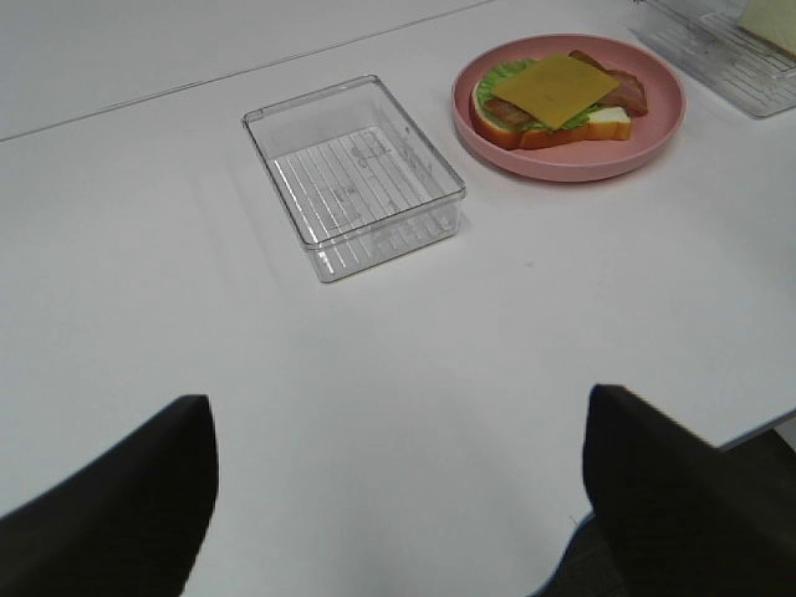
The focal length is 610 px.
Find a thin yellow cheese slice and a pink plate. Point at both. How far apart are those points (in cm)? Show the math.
Thin yellow cheese slice: pixel (560, 86), depth ~ 57.0 cm
Pink plate: pixel (587, 161), depth ~ 54.1 cm
Offset in the image plane ~ 7.6 cm
Depth offset = 57.0 - 54.1 = 2.9 cm
Total distance = sqrt(offset in the image plane**2 + depth offset**2) = sqrt(7.6**2 + 2.9**2) = 8.1 cm
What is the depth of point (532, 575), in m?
0.33
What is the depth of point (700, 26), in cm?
63.5
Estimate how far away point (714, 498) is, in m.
0.08
